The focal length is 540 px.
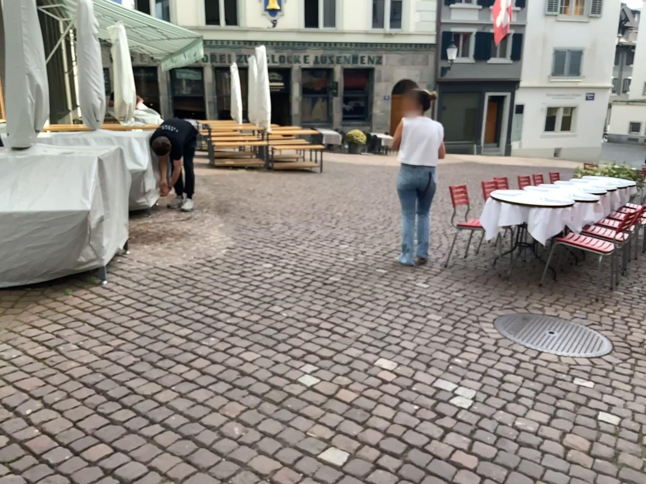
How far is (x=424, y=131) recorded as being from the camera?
4723mm

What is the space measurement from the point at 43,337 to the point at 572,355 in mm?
3104

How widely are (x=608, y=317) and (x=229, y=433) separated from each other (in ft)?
10.3

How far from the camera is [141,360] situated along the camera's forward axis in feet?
9.30

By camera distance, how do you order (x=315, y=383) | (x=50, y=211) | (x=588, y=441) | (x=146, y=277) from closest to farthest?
1. (x=588, y=441)
2. (x=315, y=383)
3. (x=50, y=211)
4. (x=146, y=277)

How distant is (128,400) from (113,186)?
7.41 feet

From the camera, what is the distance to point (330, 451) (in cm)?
219

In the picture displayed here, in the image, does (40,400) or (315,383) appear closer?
(40,400)

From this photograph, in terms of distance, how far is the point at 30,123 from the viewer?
394 centimetres

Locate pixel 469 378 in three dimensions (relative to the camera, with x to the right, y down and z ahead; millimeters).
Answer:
(815, 731, 2918)

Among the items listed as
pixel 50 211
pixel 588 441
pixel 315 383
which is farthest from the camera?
pixel 50 211

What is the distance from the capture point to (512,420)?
252 cm

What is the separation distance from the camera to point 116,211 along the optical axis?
14.1ft

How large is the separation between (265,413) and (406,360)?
0.98 meters

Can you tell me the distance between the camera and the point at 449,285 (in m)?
4.53

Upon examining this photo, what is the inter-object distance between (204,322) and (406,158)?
242cm

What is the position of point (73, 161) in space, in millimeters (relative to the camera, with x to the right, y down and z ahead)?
(-1793, -594, 3986)

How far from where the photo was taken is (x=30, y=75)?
3.85m

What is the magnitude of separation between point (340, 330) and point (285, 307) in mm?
493

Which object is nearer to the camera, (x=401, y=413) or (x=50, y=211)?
(x=401, y=413)

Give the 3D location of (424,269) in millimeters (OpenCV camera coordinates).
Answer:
(960, 248, 4906)

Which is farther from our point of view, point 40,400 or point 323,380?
point 323,380

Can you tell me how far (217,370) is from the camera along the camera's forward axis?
2.79 metres
